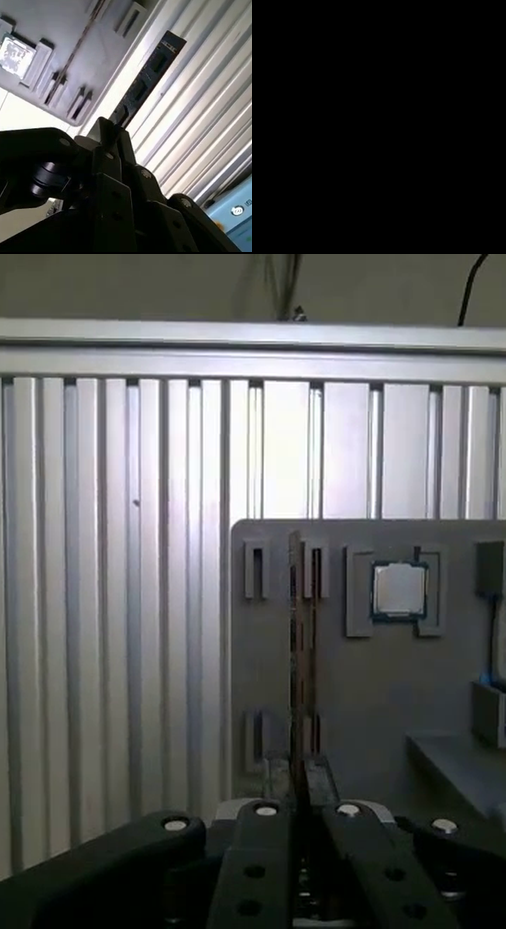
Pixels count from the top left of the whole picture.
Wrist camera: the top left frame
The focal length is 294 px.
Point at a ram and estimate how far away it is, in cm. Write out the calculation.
Location: (149, 76)
Opposite edges: (116, 123), (177, 35)
Apparent size = sqrt((177 - 116)**2 + (123 - 35)**2) = 107 px
Actual size ~ 5.1 cm
Depth = focal length * actual size / apparent size = 294 * 5.1 / 107 = 14.0 cm
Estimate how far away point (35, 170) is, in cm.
10.1
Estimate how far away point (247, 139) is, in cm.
38.5
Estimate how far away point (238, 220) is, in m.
0.398
